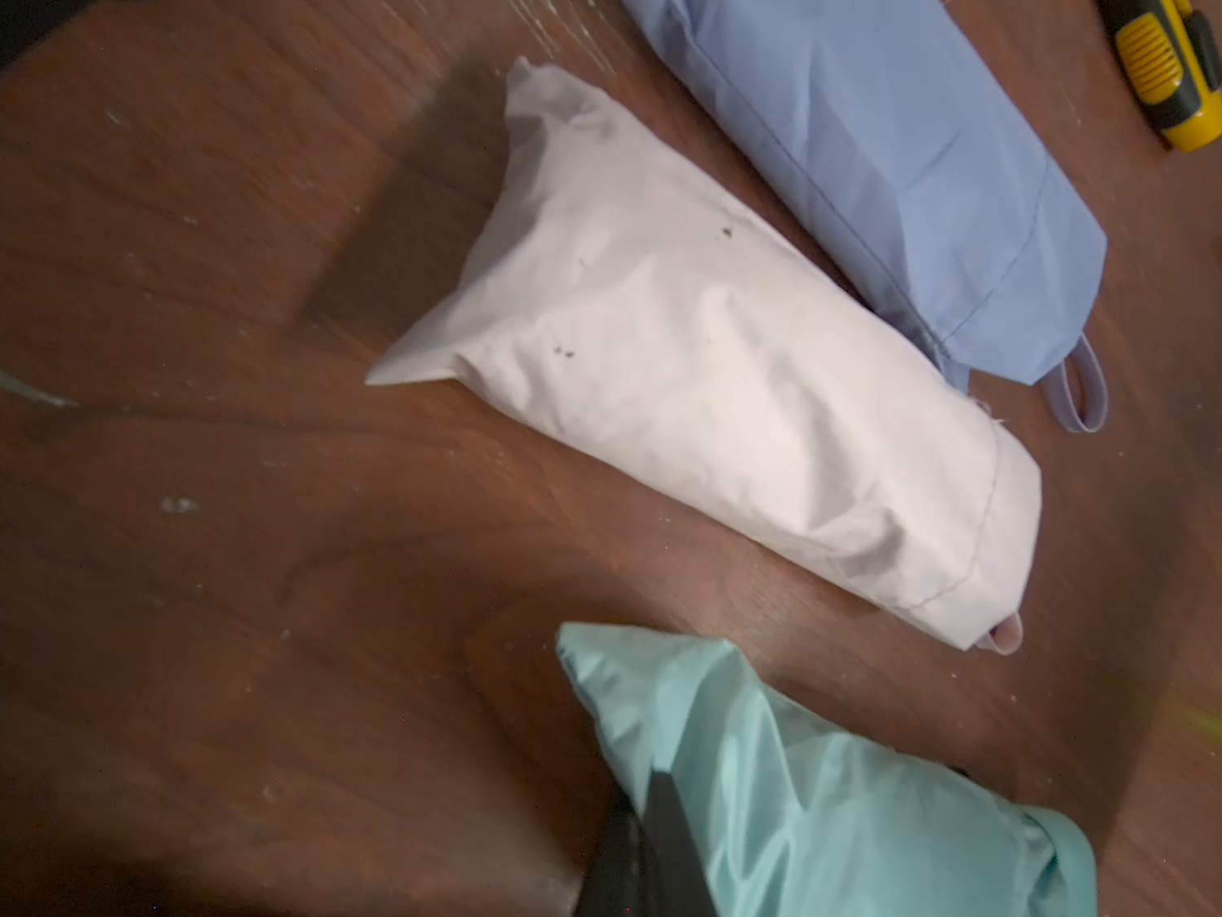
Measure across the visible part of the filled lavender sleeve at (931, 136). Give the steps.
Physical size ≈ 7.2 cm
Opposite edges: (813, 237), (997, 81)
Size in pixels = √((997 − 813)² + (237 − 81)²) = 241 px
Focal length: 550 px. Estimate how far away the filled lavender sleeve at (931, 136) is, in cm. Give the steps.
Depth = focal length × physical size / size in pixels = 550 × 7.2 / 241 = 16.4 cm
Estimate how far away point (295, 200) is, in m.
0.124
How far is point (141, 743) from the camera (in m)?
0.113
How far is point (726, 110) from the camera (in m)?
0.149
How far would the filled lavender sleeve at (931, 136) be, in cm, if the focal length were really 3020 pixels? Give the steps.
Depth = focal length × physical size / size in pixels = 3020 × 7.2 / 241 = 90.2 cm
